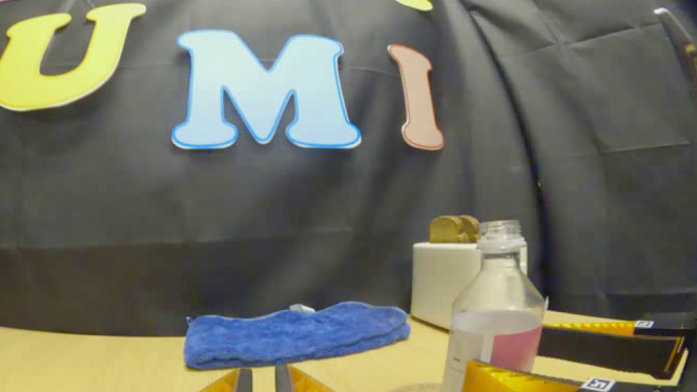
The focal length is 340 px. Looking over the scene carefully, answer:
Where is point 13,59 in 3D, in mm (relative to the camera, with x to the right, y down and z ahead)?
(-665, -376, 386)

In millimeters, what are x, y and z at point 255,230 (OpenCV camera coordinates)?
(-169, 72, 596)

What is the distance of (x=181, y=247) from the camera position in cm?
53.0

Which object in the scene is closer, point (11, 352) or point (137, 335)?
point (11, 352)

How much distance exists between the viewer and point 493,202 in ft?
2.847

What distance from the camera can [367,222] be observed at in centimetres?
70.1

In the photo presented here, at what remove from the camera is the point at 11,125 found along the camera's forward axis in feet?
1.282

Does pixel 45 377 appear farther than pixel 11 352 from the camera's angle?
No

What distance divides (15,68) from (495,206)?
3.997 feet

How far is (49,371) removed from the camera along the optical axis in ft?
0.813

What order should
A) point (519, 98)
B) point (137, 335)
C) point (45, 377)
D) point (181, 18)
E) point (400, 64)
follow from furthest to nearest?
point (519, 98)
point (400, 64)
point (181, 18)
point (137, 335)
point (45, 377)

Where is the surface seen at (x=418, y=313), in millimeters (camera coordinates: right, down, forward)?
(158, 265, 648)

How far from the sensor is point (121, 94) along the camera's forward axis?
520mm

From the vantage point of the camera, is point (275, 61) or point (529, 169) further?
point (529, 169)

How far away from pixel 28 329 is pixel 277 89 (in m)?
0.755

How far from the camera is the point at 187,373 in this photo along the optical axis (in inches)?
13.77

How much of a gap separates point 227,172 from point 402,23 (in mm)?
733

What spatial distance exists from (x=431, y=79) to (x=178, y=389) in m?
0.956

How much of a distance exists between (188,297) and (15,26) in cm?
84.4

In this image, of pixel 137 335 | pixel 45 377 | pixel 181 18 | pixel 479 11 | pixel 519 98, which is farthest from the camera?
pixel 479 11

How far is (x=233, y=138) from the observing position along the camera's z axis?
23.72 inches

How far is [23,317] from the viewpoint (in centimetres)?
36.3

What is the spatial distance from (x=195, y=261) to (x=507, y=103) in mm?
1009
